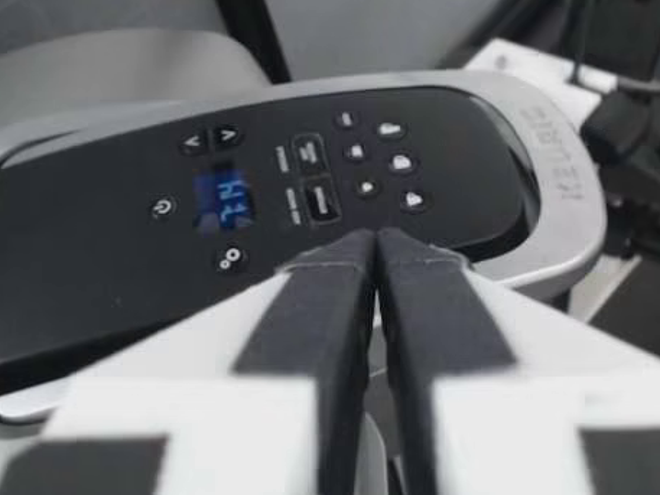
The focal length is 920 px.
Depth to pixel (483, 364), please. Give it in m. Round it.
0.07 metres
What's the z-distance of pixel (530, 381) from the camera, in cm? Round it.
7 centimetres
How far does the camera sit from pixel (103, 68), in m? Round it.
0.35 metres
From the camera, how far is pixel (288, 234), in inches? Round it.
11 inches
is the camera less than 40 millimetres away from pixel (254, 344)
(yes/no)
no
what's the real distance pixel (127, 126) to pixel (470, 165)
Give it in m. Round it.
0.12 metres
